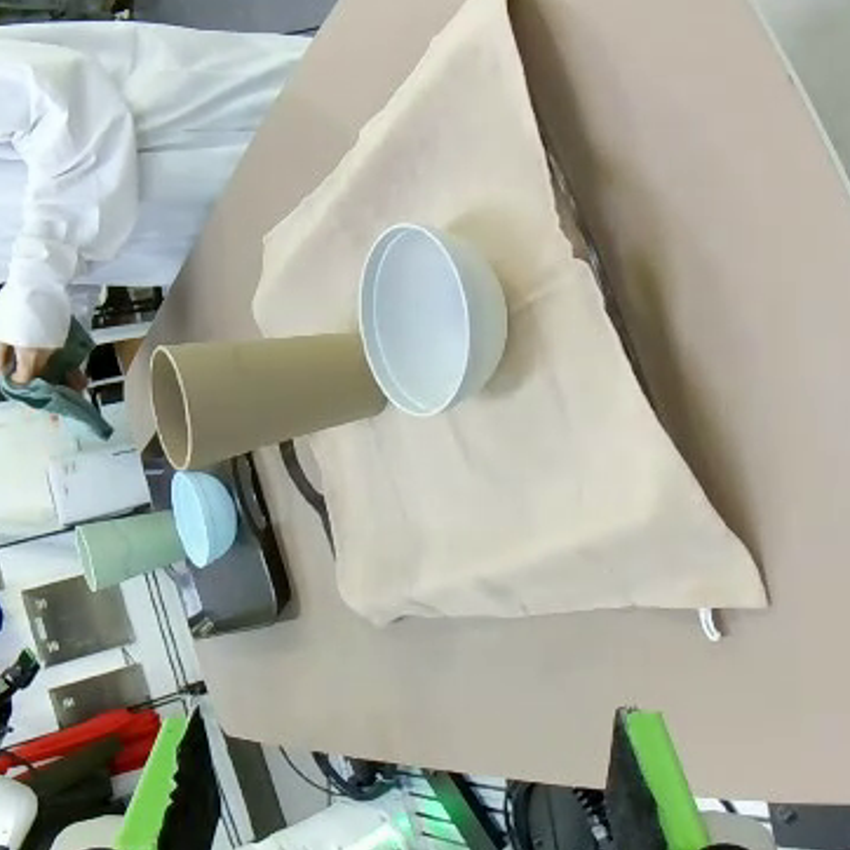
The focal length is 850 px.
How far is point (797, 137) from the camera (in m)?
0.315
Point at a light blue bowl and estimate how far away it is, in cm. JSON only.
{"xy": [203, 498], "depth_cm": 93.4}
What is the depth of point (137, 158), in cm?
87.7
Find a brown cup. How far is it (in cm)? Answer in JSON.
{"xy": [228, 400], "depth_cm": 54.9}
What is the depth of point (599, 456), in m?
0.445
